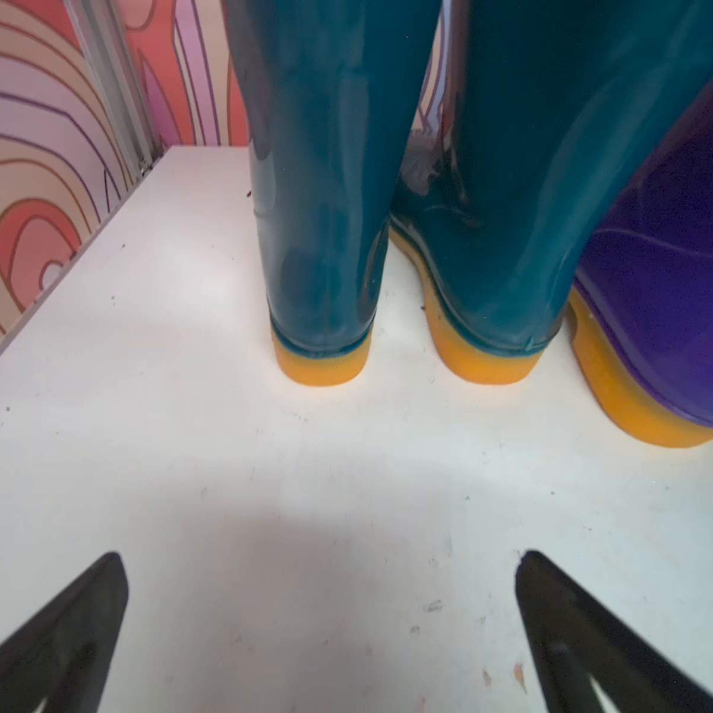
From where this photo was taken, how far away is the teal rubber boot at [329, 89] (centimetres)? Approximately 11 cm.
